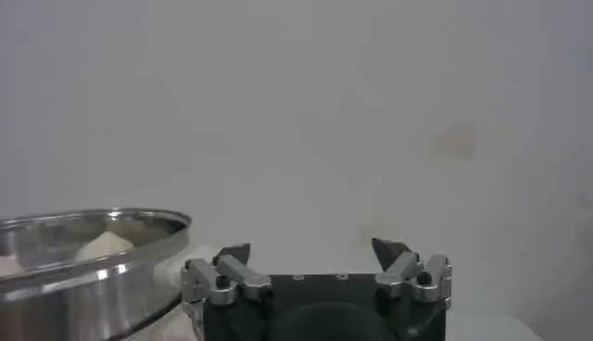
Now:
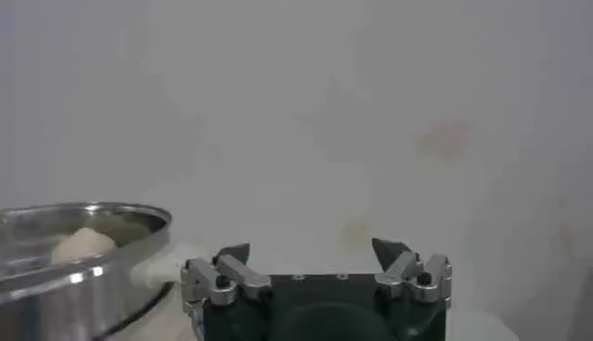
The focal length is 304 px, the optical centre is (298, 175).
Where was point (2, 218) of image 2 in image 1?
[27, 224]
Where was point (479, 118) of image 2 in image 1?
[491, 117]
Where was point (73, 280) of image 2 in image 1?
[100, 276]
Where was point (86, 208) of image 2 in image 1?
[109, 214]
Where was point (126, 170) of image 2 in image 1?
[143, 178]
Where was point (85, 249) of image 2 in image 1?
[107, 251]
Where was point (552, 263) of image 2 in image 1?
[574, 263]
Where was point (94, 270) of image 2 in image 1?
[119, 267]
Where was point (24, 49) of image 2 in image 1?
[49, 65]
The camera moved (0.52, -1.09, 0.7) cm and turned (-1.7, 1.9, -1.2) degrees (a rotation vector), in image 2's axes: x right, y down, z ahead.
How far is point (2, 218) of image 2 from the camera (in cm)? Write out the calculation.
In image 1: (27, 224)
Lens distortion: small
With the camera's turn undone = (27, 224) rotated by (1.7, -1.9, 1.2) degrees = (9, 210)
Parallax in y = 210 − 218 = -8 px, too small to triangulate
Estimated depth ≈ 40.5 cm
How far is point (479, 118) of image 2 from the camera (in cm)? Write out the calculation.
In image 1: (491, 117)
Lens distortion: small
With the camera's turn undone = (491, 117) rotated by (1.7, -1.9, 1.2) degrees = (479, 113)
Parallax in y = 113 − 118 = -5 px, too small to triangulate
Estimated depth ≈ 54.0 cm
